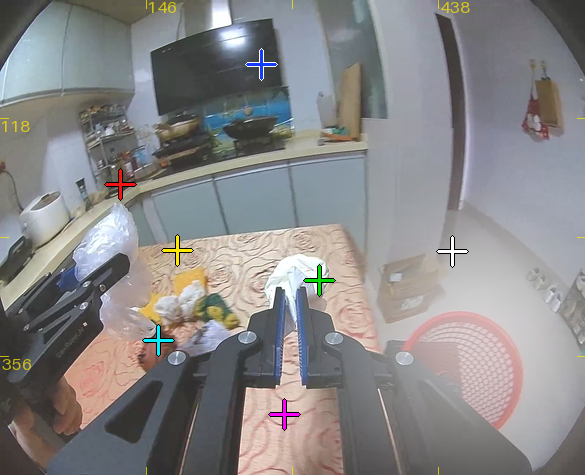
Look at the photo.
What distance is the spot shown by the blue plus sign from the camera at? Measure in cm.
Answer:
~108.3 cm
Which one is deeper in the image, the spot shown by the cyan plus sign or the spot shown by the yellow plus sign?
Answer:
the spot shown by the yellow plus sign
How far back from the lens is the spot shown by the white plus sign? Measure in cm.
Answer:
~134.9 cm
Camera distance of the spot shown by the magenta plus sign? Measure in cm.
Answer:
~19.2 cm
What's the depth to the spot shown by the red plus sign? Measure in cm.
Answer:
~102.3 cm
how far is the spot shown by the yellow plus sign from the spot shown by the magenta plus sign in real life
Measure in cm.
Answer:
~47.9 cm
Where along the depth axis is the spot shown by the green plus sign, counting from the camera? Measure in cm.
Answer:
~13.9 cm
